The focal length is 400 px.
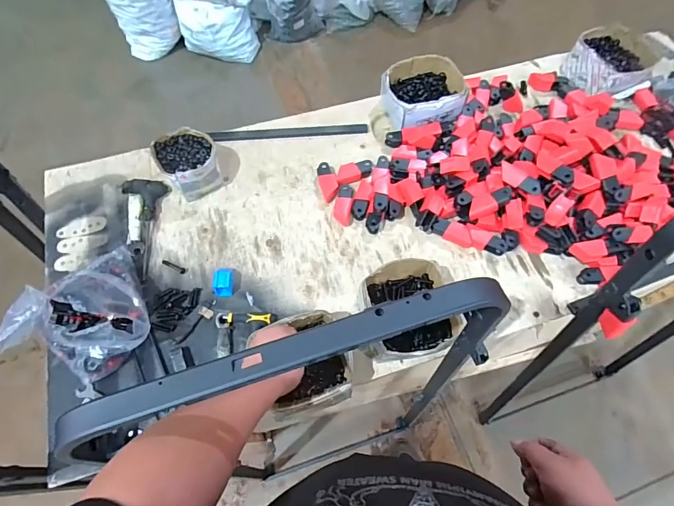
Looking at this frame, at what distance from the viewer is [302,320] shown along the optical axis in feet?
2.064

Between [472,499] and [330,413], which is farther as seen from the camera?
[330,413]

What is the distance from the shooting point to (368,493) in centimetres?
32.0

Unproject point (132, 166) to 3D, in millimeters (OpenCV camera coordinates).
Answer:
(-448, -189, 872)

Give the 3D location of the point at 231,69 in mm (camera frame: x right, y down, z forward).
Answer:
(-585, -1011, 2194)

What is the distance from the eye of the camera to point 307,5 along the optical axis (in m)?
2.203

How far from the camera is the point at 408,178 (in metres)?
0.808

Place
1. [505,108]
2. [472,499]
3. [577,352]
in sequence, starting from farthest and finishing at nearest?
[577,352] > [505,108] > [472,499]

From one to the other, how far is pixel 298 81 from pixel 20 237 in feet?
5.588

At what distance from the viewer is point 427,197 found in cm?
77.3

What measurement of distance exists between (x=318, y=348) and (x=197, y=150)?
1.890 ft

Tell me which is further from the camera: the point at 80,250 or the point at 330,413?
the point at 330,413

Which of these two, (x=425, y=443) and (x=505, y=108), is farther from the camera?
(x=425, y=443)

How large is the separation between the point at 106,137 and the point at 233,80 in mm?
709

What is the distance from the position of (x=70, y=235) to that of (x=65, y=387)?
287mm

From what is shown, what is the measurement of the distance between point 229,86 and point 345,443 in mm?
1781

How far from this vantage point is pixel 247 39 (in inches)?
85.43

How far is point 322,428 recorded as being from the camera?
128.8 cm

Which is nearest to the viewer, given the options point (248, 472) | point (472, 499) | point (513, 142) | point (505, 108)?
point (472, 499)

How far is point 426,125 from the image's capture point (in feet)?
2.862

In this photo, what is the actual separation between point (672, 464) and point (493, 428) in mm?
574

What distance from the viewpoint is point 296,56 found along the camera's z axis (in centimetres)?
228.0

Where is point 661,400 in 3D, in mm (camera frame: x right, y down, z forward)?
(1093, 495, 1333)
